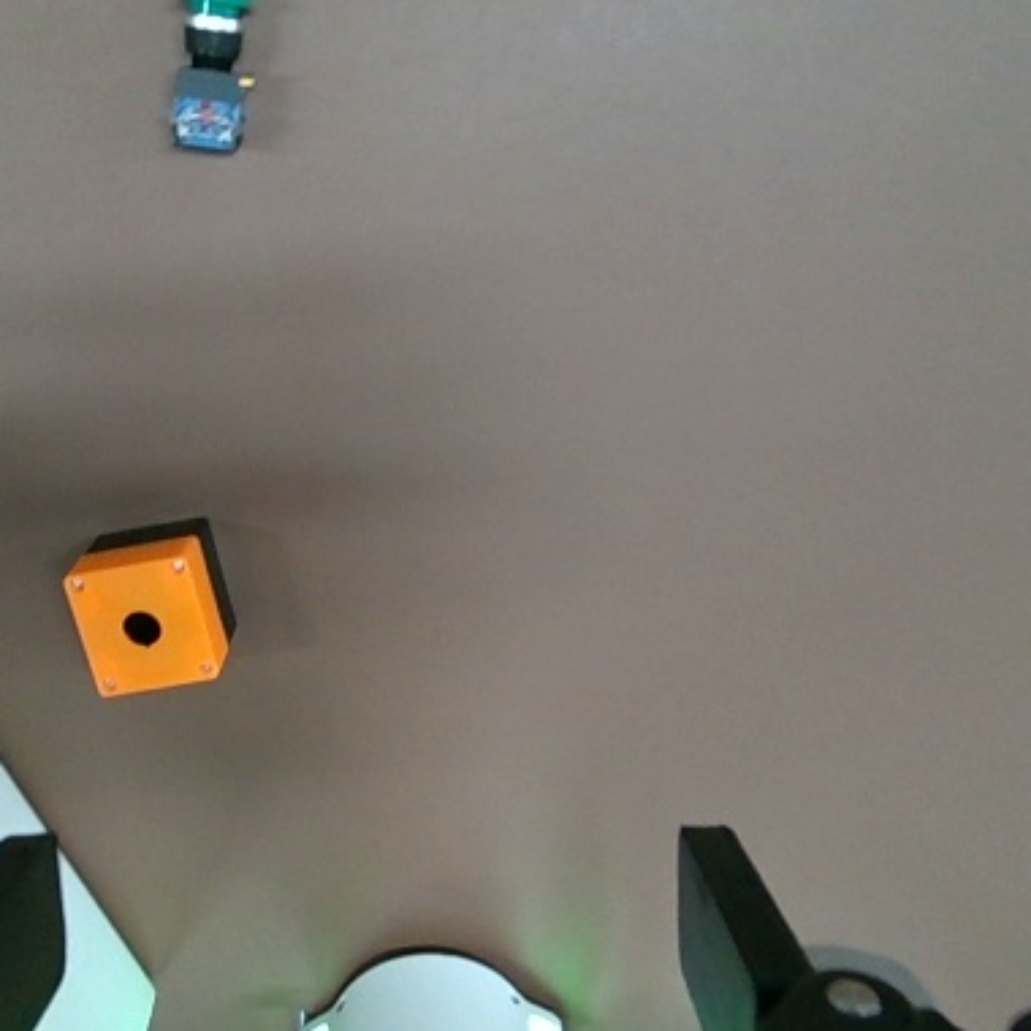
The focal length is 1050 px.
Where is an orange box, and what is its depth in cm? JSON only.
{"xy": [147, 595], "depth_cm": 59.3}
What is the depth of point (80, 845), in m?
0.724
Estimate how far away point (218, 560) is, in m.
0.654
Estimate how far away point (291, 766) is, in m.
0.704
